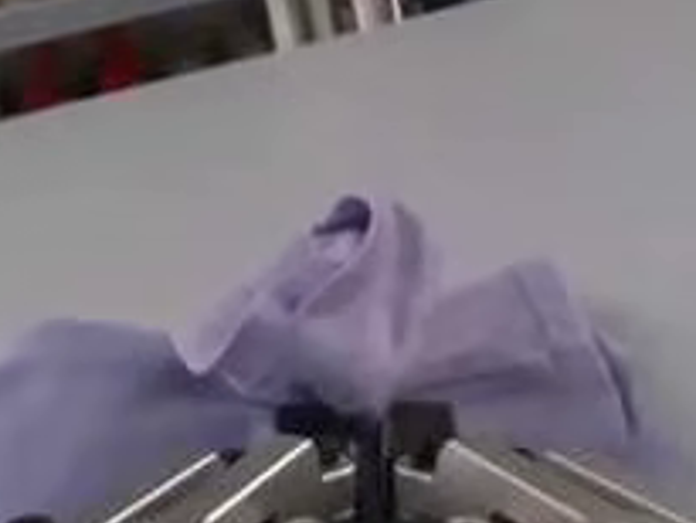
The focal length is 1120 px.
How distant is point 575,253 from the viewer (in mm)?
369

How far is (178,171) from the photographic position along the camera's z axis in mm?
464

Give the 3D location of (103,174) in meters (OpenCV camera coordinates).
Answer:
(-0.105, -0.038, 0.475)

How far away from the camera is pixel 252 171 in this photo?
45.3 cm

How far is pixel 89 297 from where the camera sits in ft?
1.275

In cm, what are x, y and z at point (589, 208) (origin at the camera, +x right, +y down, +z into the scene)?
(8.3, -1.9, 39.1)

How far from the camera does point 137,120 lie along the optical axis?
51.9cm

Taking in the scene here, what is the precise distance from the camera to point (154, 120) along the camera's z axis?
0.516m

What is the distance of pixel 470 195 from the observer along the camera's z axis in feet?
1.346

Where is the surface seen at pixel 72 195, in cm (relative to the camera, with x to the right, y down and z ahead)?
(-11.5, -2.8, 45.9)

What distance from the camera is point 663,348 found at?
32.0 centimetres

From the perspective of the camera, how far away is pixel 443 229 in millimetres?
394
